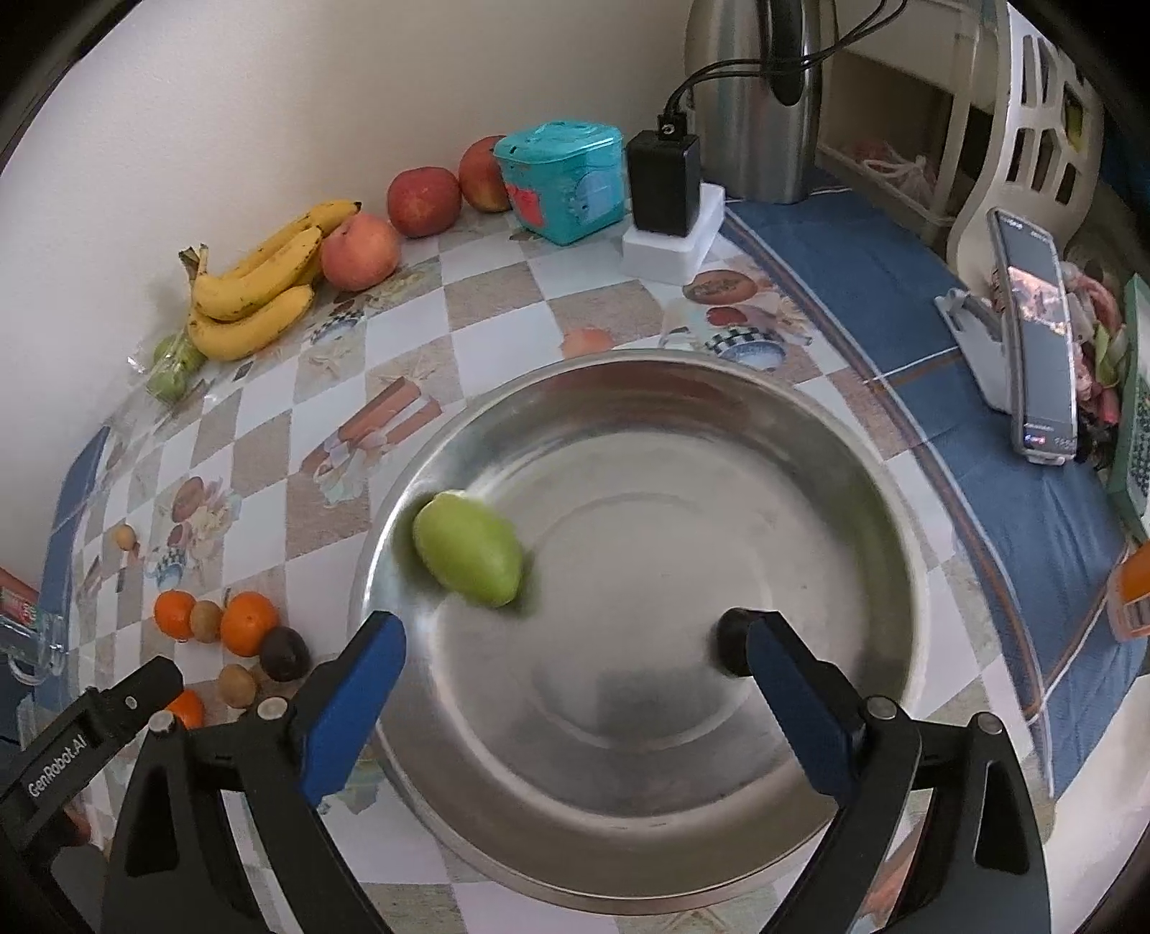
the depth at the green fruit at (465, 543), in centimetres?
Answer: Roughly 16 cm.
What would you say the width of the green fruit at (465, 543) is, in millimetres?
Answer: My estimate is 49 mm.
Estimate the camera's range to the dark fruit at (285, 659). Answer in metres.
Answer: 0.17 m, roughly.
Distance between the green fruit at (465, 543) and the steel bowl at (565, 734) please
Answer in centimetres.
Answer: I'd say 9 cm.
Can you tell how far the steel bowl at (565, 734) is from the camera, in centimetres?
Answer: Maybe 16 cm.
